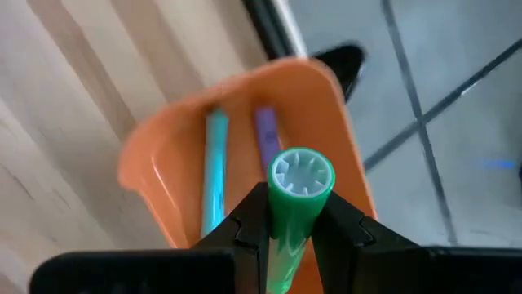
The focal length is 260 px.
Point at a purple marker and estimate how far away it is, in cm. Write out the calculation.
Location: (265, 114)
Edge pixels: (257, 141), (278, 139)
Size in pixels = √((278 - 257)² + (141 - 139)²) = 21 px
Actual size ≈ 1.8 cm
Depth = focal length · actual size / size in pixels = 260 · 1.8 / 21 = 22.3 cm
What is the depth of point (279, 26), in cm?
23.5
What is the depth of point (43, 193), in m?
0.178
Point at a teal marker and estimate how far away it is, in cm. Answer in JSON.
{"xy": [213, 207], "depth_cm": 21.6}
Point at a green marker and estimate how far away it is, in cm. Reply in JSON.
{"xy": [302, 175], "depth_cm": 8.0}
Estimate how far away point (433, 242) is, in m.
1.951
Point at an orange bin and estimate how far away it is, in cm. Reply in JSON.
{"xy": [292, 85], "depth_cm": 19.2}
